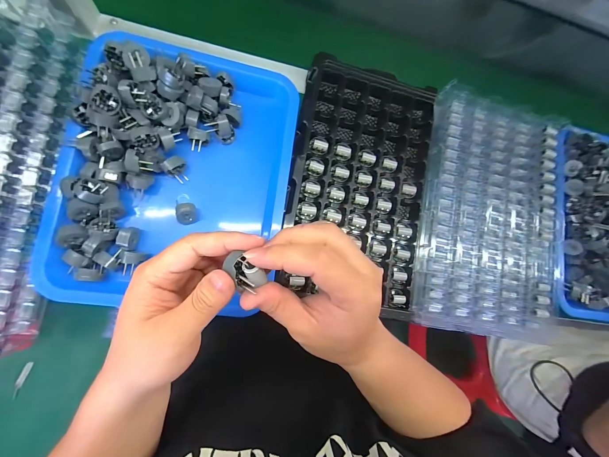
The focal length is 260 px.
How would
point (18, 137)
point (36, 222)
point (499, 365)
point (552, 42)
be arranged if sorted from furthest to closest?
point (552, 42)
point (499, 365)
point (36, 222)
point (18, 137)

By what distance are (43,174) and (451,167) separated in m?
0.532

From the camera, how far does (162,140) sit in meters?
0.321

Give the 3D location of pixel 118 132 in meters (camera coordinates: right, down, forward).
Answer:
(-0.220, -0.113, 0.312)

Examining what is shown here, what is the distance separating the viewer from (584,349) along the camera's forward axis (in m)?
0.601

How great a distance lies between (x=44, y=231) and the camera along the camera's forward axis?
29.3cm

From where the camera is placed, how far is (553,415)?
57.0cm

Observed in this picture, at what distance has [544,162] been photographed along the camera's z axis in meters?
0.422

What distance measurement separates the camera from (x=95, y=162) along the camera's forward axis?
1.027 ft

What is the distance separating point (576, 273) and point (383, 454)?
450 millimetres

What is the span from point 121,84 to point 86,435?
338 millimetres

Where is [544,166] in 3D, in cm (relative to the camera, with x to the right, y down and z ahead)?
(38.5, -9.9, 42.4)

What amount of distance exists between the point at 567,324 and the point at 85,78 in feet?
3.403

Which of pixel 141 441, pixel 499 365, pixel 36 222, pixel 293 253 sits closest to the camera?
pixel 293 253

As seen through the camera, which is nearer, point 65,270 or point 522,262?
point 65,270

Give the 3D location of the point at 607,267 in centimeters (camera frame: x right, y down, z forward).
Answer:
(48.9, 6.3, 42.6)

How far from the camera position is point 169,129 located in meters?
0.331

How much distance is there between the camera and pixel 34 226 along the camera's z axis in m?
0.290

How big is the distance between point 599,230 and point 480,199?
0.217 metres

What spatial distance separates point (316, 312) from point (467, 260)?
0.322 m

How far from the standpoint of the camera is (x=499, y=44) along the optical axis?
123.0 centimetres

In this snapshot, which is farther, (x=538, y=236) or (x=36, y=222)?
(x=538, y=236)

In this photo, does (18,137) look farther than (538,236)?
No
